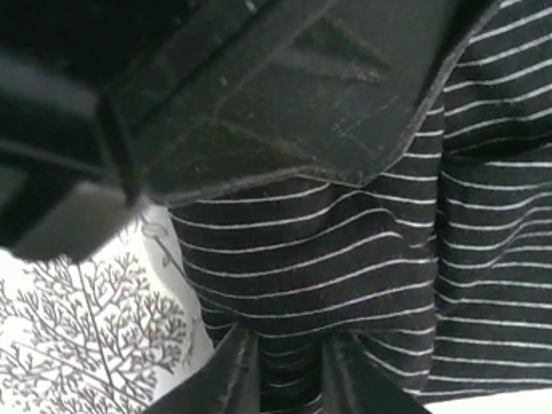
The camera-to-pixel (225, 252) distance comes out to 0.127 meters.
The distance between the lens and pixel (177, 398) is 0.093 meters.
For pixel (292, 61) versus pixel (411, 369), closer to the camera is pixel (292, 61).
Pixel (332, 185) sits 0.128 meters from the camera.
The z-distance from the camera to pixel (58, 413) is 0.158 meters.
